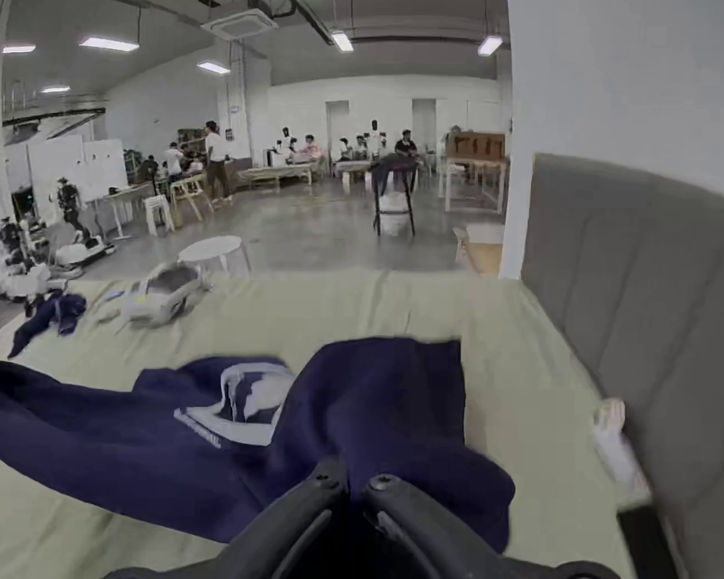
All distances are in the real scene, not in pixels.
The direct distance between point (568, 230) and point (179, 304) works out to 942 mm.
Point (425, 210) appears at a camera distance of 4106 mm.
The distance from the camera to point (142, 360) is 575 mm.
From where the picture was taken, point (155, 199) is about 3715 mm away.
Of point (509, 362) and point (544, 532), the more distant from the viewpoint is point (509, 362).
